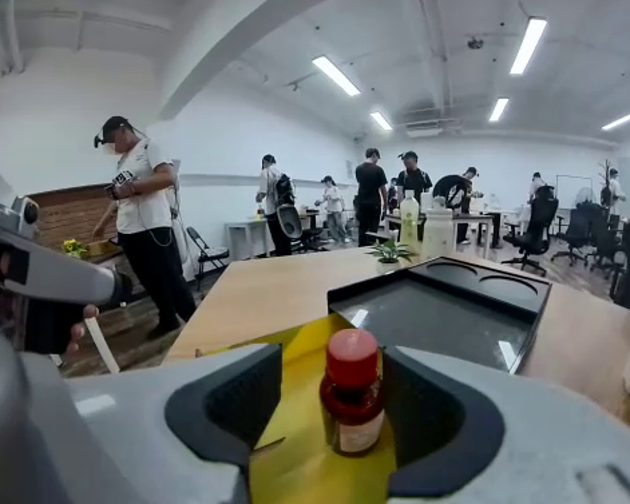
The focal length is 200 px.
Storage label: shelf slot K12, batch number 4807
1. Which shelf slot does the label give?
The label gives shelf slot K12.
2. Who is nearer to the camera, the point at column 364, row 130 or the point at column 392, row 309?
point at column 392, row 309
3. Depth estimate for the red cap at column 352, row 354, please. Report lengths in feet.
0.3
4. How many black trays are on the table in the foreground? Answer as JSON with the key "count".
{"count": 1}
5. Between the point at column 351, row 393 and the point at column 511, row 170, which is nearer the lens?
point at column 351, row 393
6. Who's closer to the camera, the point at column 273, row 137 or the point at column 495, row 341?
point at column 495, row 341
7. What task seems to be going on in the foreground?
A gripper seems to be picking up or placing a small bottle at a table.
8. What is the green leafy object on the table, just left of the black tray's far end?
It is a small potted plant.
